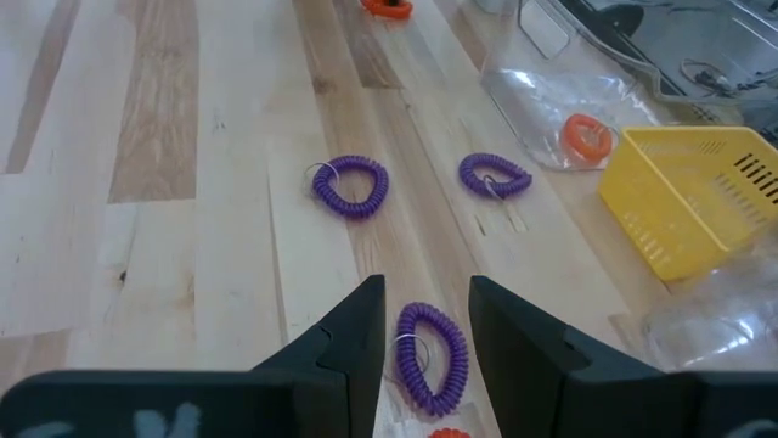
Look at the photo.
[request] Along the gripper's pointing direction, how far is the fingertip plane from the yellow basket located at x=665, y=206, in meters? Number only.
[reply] 0.151
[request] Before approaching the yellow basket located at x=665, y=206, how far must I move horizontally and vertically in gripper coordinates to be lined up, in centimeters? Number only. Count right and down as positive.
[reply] [17.1, 2.6]
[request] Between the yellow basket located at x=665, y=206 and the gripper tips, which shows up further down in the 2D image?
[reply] the gripper tips
